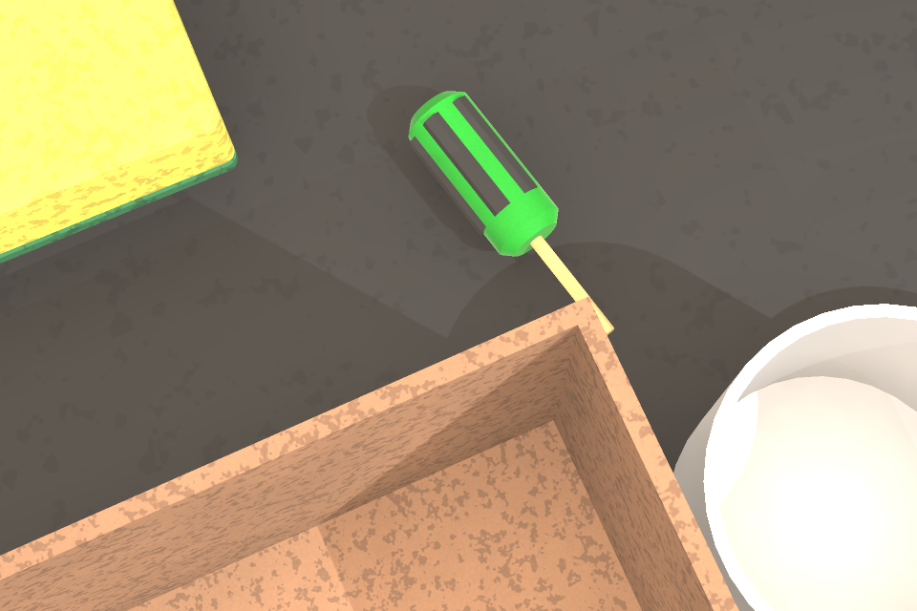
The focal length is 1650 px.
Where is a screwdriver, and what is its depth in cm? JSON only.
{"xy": [489, 181], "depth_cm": 43.5}
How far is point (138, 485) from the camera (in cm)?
44.0
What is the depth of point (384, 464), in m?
0.385
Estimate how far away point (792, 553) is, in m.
0.429
